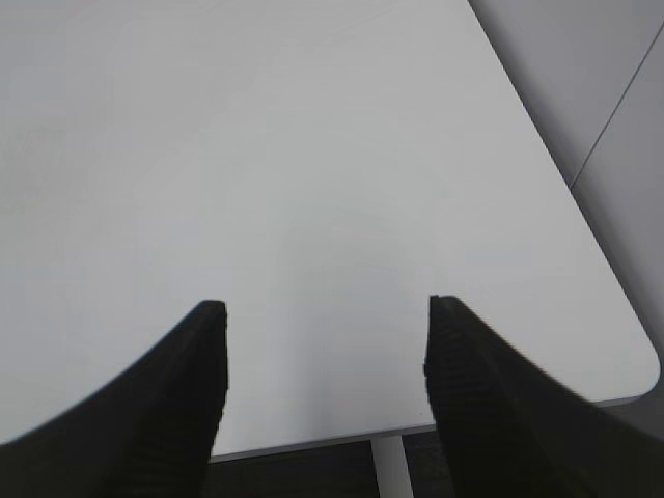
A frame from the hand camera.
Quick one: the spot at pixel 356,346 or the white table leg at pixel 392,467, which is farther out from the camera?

It would be the white table leg at pixel 392,467.

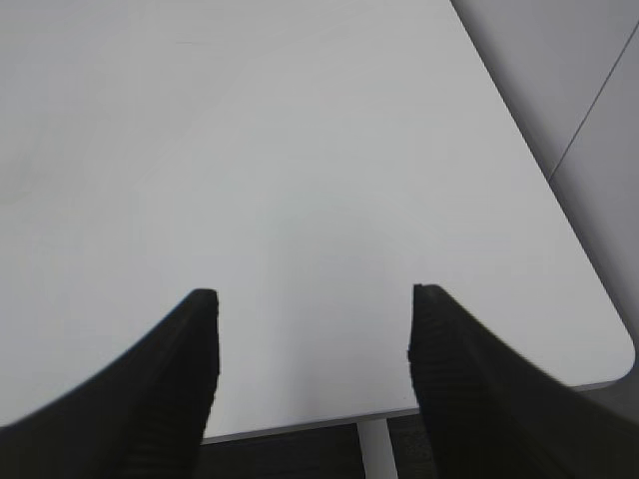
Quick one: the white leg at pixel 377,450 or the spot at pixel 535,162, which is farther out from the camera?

It would be the white leg at pixel 377,450.

